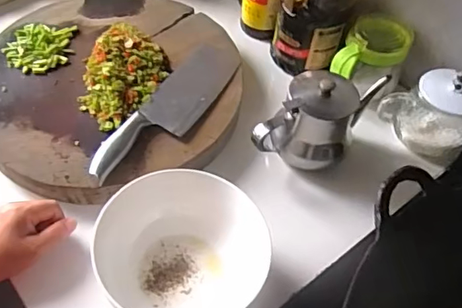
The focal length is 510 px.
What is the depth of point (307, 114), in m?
0.575
